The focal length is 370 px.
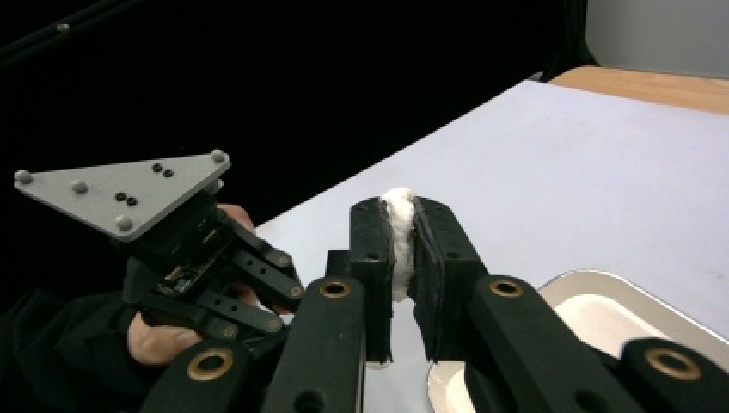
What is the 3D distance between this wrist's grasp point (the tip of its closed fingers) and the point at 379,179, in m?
0.401

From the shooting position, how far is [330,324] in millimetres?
62

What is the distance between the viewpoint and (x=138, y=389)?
0.878 ft

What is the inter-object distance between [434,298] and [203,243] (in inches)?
6.65

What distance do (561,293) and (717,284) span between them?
8.7 cm

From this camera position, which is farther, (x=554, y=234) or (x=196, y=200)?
(x=554, y=234)

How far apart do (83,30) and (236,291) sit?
860 mm

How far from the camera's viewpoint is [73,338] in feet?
0.900

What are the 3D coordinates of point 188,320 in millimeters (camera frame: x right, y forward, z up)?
(-92, 195, -59)

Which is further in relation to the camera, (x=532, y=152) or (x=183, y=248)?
(x=532, y=152)

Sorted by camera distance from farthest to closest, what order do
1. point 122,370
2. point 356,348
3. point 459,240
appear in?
point 122,370 > point 459,240 > point 356,348

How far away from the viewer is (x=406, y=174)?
0.493 meters

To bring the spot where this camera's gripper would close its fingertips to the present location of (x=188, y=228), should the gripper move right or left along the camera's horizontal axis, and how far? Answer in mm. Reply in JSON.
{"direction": "left", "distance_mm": 102}

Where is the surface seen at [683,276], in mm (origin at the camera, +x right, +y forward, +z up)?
(210, 242, -45)

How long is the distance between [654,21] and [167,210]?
1.690 metres

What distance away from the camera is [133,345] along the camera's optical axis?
233 millimetres

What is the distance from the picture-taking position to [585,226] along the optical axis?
30.7 centimetres

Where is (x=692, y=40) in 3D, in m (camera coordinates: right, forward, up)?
(1.090, 1.230, 0.553)

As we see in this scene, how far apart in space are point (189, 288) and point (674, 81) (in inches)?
22.52

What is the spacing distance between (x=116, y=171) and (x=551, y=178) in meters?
0.364

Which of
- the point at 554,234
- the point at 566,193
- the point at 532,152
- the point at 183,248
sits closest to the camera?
the point at 183,248

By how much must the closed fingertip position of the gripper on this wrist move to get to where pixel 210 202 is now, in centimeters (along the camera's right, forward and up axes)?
(-9.4, 9.6, 1.1)

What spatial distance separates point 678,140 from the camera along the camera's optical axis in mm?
342

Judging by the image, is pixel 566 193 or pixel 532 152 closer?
pixel 566 193

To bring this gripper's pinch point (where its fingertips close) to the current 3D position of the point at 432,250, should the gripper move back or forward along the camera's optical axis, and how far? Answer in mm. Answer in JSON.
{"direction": "back", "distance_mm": 26}

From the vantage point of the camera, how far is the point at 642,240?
10.87 inches

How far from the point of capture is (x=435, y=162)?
0.487m
